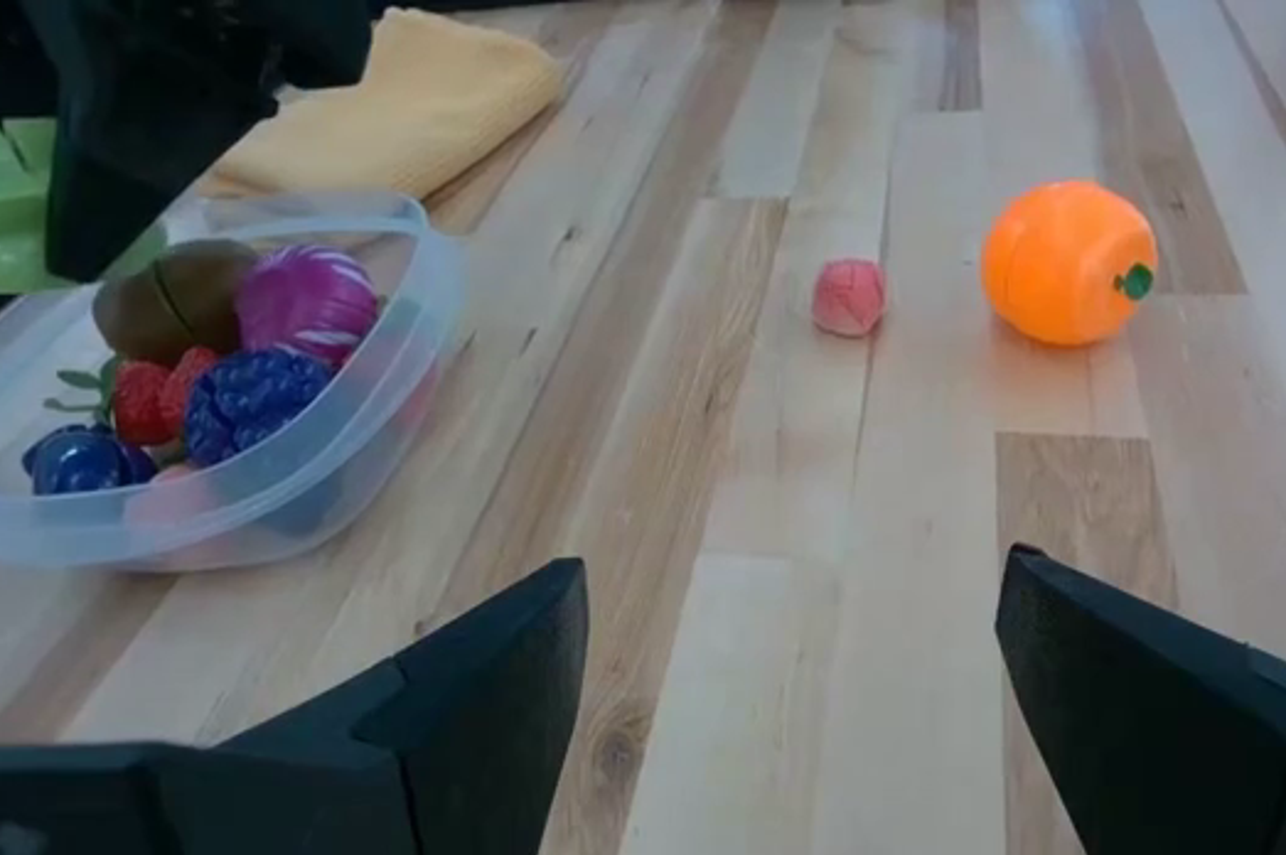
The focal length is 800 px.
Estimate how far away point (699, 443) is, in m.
0.283
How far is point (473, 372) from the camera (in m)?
0.328
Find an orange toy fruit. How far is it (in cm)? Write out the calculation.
Pixel: (1068, 261)
Edges: (1002, 218), (1137, 308)
Apparent span = sqrt((1137 - 1002)^2 + (308 - 218)^2) = 162 px
Real span: about 5.5 cm
Depth = focal length * real span / apparent span = 800 * 5.5 / 162 = 27.2 cm
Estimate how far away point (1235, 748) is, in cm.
6.3
